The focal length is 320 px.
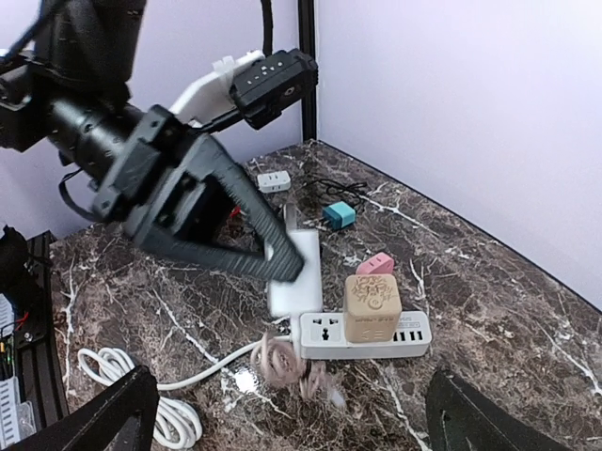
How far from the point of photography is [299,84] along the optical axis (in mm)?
179

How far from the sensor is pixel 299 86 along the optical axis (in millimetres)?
181

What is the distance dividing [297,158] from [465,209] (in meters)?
0.402

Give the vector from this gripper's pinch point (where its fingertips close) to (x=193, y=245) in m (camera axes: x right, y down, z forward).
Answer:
(-0.045, -0.043, 0.049)

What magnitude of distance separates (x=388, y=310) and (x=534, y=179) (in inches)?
14.55

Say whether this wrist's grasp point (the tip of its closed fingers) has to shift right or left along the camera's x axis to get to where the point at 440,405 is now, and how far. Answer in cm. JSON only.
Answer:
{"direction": "right", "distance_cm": 4.6}

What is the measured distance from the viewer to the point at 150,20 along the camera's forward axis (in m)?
0.512

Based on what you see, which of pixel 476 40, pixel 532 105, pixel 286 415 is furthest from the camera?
pixel 476 40

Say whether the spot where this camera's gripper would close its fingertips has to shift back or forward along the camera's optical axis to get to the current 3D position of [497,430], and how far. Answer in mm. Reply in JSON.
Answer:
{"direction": "back", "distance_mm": 39}

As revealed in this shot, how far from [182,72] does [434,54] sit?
0.513 metres

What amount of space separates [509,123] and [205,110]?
1.629 ft

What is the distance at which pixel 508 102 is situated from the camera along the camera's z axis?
421 millimetres

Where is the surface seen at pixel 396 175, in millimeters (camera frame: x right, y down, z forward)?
(238, -117, 707)

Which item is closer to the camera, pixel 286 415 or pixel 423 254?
pixel 286 415

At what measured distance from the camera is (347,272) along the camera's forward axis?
474 mm

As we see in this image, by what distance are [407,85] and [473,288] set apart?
407mm

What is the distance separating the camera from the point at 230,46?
25.46 inches

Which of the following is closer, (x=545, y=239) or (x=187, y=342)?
(x=187, y=342)

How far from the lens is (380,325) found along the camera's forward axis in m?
0.315

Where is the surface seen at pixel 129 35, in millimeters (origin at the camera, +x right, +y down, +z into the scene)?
(-93, -109, 146)

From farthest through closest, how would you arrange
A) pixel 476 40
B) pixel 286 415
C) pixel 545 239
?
pixel 545 239 > pixel 476 40 > pixel 286 415

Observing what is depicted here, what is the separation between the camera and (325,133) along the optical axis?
2.829 ft

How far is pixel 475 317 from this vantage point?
15.32 inches

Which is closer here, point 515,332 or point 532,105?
point 515,332

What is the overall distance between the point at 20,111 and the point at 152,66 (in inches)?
19.90

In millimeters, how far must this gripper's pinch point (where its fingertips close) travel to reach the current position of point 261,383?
281

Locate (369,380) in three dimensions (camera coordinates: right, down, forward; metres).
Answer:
(0.089, 0.178, 0.337)
